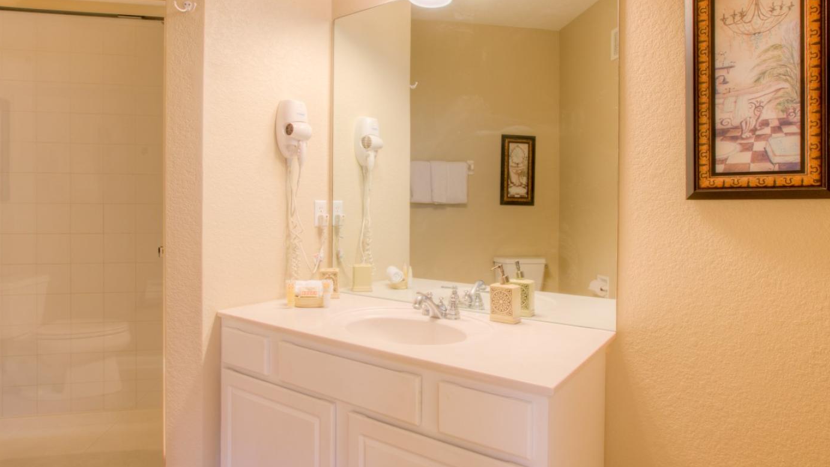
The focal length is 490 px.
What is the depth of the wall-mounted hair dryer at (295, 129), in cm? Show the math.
Opposite edges: (299, 101), (299, 165)
Physical size ~ 26.4 cm
Apparent size = 165 - 101 = 64 px
Depth = focal length * physical size / apparent size = 490 * 26.4 / 64 = 202.1 cm
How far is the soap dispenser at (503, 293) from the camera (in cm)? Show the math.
Opposite edges: (501, 264), (501, 322)
Physical size ~ 19.6 cm
Apparent size = 322 - 264 = 58 px
Depth = focal length * physical size / apparent size = 490 * 19.6 / 58 = 165.6 cm
